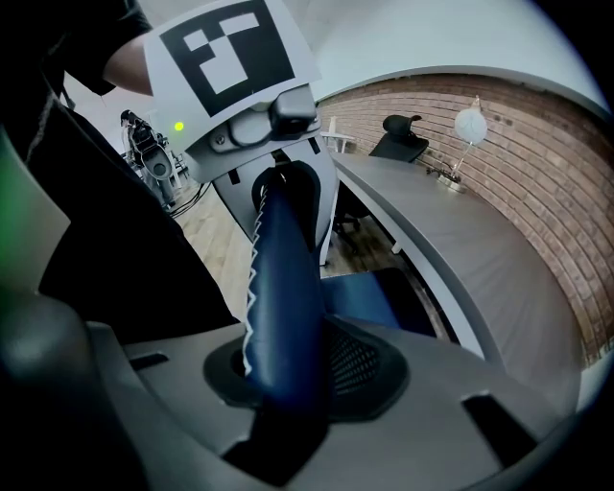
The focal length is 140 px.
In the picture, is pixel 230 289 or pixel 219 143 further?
pixel 230 289

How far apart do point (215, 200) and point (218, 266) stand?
1.172 meters

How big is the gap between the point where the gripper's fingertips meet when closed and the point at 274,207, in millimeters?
85

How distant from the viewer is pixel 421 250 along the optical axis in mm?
189

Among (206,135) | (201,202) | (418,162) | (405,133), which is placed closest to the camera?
(206,135)

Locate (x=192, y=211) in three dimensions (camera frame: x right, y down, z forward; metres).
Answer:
(-1.432, -0.399, 1.505)

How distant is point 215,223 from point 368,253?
4.949 feet

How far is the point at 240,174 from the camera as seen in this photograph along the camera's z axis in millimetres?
94

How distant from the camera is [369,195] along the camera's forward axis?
1.023 feet

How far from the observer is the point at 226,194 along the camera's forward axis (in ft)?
0.315

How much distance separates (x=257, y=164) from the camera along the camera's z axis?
9.5 cm

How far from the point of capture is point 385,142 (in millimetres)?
882

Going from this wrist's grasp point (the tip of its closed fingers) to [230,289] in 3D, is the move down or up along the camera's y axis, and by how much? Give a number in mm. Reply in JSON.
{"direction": "down", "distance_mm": 251}

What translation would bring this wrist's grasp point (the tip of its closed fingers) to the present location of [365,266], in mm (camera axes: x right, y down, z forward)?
(449, 121, 940)

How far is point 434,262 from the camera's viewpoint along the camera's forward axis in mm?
167

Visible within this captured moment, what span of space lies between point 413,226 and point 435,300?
1.036m

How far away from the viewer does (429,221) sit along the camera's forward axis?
214 mm

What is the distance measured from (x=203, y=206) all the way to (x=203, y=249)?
850 millimetres

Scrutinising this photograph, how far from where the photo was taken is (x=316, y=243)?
0.149m

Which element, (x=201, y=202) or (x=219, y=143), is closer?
(x=219, y=143)

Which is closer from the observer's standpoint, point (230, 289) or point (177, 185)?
point (230, 289)

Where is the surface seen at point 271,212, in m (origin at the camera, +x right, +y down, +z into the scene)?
(-0.028, -0.024, 0.111)

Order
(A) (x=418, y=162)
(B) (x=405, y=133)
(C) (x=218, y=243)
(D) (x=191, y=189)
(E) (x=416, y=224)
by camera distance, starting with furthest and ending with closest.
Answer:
1. (D) (x=191, y=189)
2. (C) (x=218, y=243)
3. (A) (x=418, y=162)
4. (B) (x=405, y=133)
5. (E) (x=416, y=224)

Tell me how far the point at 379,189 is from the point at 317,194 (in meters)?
0.240

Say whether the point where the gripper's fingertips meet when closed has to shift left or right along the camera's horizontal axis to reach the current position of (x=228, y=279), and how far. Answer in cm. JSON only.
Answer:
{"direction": "left", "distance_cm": 53.6}

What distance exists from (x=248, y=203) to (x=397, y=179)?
1.423 ft

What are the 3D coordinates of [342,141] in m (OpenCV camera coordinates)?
(0.453, -1.280, 1.563)
